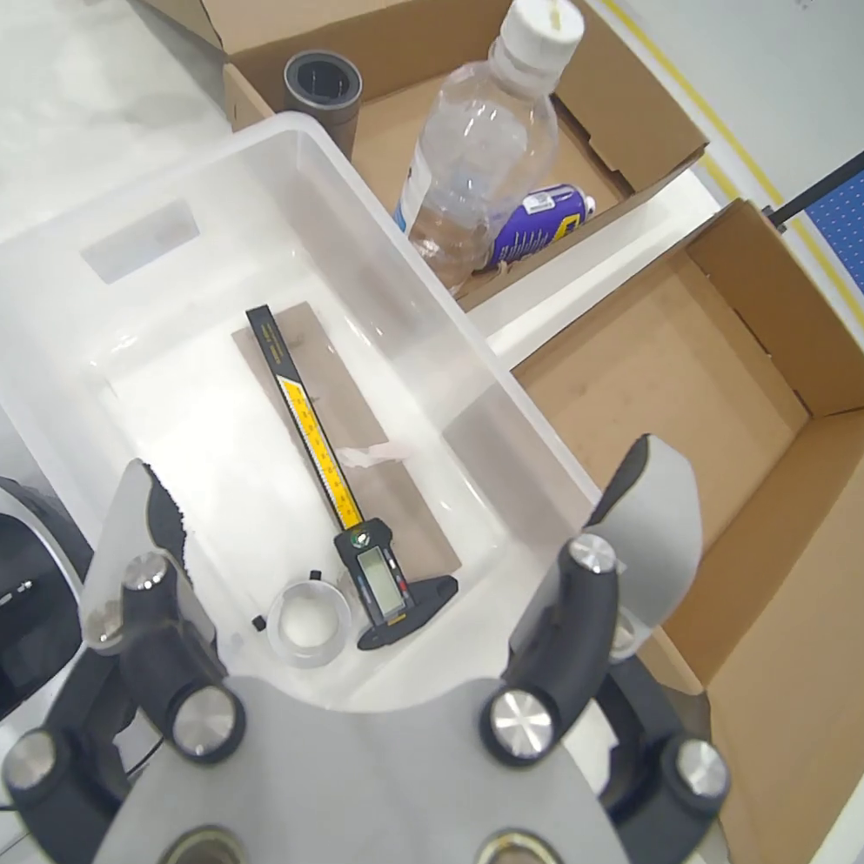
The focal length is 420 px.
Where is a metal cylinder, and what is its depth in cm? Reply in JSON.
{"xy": [324, 84], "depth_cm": 27.0}
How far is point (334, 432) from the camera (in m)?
0.282
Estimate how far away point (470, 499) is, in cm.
29.1
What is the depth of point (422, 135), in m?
0.200
